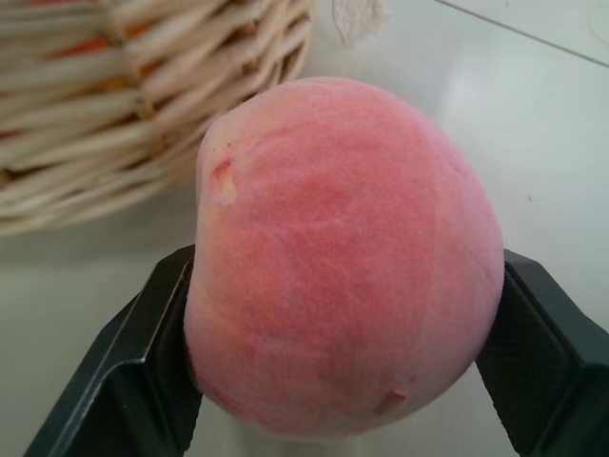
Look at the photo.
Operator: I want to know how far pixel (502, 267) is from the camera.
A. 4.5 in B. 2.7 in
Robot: B
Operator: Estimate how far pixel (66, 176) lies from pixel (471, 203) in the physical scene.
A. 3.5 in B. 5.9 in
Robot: A
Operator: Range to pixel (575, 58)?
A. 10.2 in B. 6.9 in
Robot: B
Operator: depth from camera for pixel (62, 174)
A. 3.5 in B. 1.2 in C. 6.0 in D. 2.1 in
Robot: A
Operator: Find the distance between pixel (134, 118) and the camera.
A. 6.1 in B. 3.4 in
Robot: B
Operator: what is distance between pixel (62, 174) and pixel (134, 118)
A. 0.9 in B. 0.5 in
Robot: A
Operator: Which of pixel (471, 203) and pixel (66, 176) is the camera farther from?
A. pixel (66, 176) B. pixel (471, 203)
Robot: A
